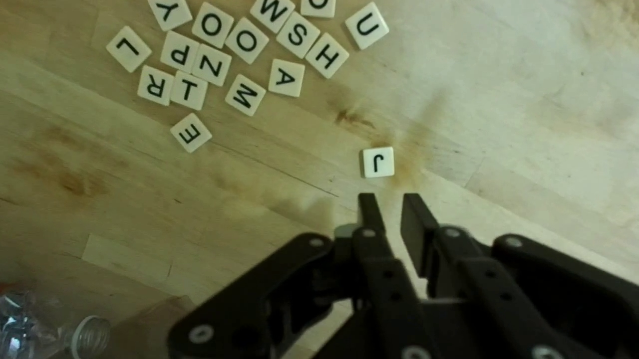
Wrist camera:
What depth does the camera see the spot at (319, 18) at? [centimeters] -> about 20.5cm
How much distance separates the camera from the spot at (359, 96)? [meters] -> about 0.220m
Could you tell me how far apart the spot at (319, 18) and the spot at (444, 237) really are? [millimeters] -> about 143mm
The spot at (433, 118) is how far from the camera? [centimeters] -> about 22.4cm
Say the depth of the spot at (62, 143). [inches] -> about 9.1in
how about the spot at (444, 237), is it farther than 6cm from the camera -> yes
